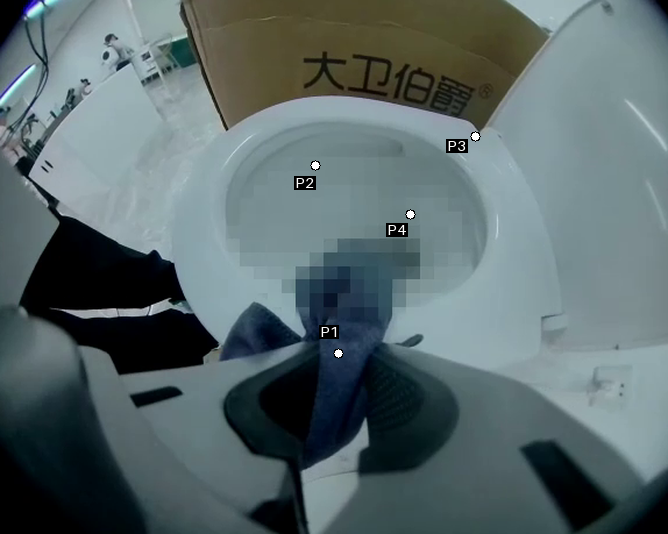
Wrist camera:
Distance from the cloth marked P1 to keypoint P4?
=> roughly 33.6cm
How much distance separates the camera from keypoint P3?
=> roughly 18.4cm
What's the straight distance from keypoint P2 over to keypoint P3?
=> roughly 27.4cm
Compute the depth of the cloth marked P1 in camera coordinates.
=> roughly 7.3cm
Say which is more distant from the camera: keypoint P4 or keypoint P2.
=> keypoint P4
